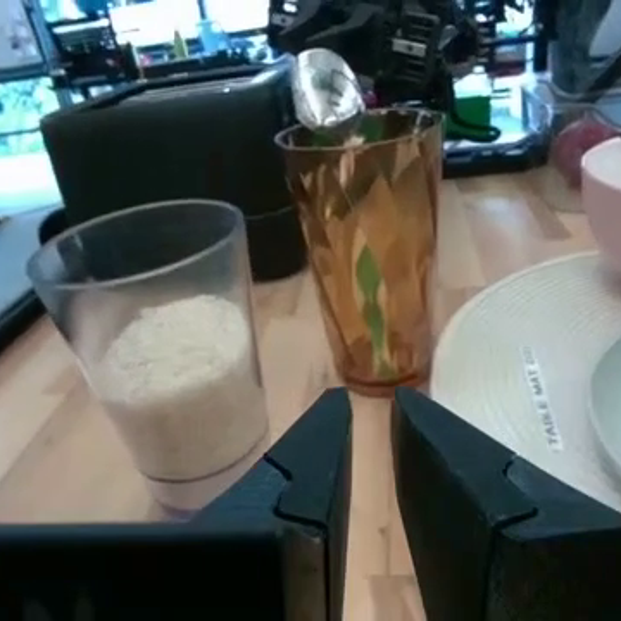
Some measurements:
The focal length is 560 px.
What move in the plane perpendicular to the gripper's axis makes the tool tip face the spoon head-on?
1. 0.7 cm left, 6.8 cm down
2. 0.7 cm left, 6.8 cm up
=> 2
